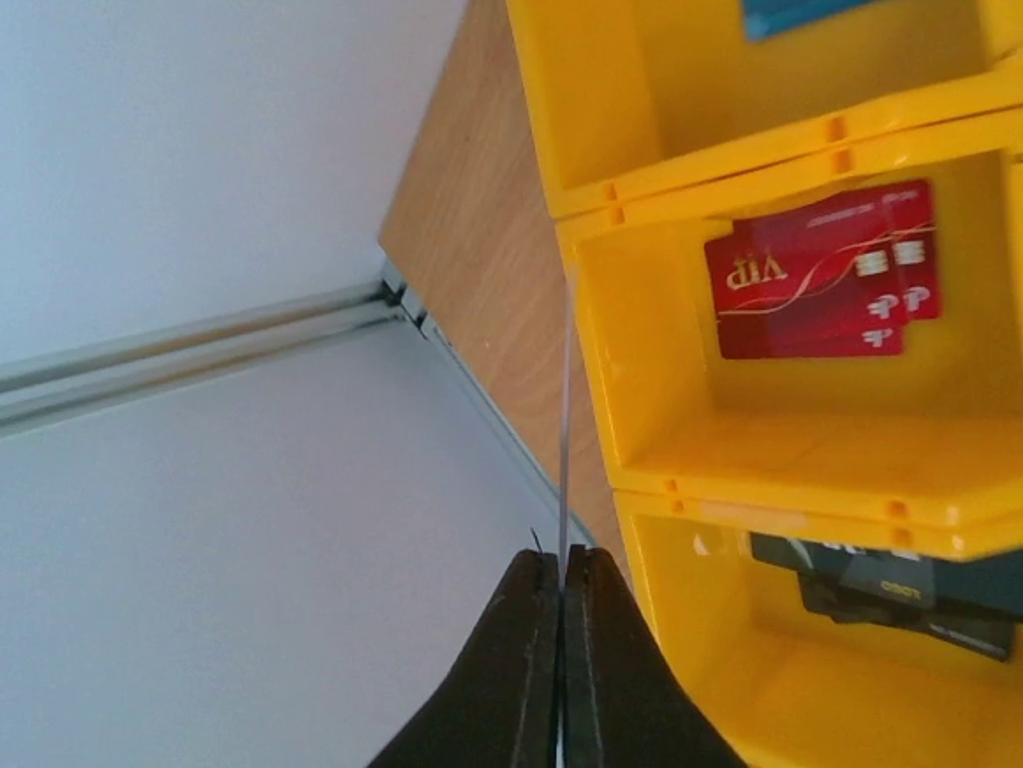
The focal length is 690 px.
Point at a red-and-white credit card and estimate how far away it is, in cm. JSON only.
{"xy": [828, 279], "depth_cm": 28.8}
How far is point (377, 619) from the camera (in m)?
0.422
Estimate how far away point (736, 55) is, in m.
0.297
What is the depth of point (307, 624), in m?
0.402
